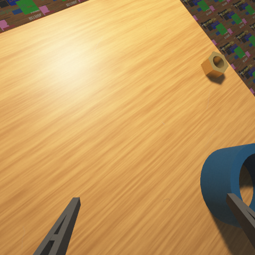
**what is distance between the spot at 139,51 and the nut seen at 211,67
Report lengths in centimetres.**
10.6 centimetres

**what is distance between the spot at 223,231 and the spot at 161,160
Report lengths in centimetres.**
11.6 centimetres

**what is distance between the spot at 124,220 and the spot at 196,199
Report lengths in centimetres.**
9.3 centimetres

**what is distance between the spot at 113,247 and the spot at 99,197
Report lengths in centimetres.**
5.1 centimetres

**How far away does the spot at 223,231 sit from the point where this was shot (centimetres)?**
22.4 centimetres

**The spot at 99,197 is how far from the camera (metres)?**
0.194 metres

